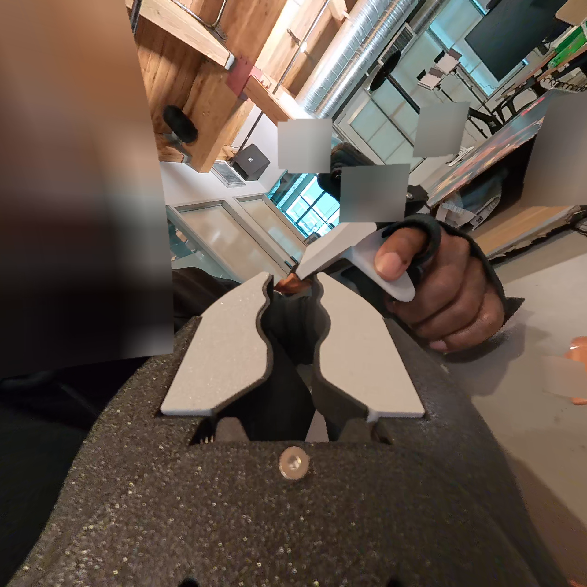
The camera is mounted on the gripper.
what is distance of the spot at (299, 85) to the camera 14.7 ft
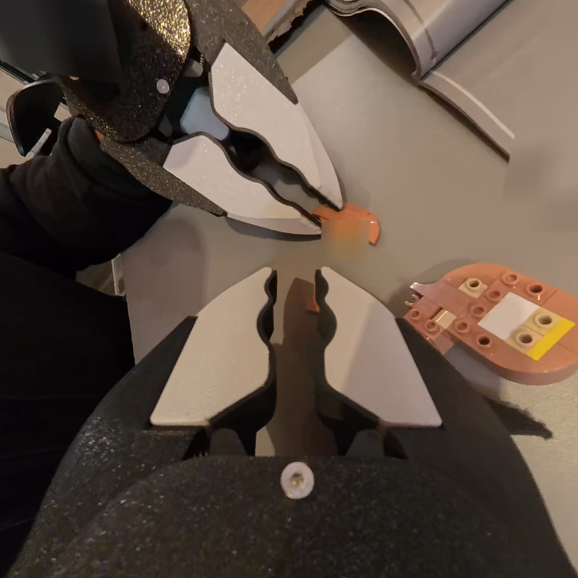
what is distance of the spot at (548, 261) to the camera 0.3 ft
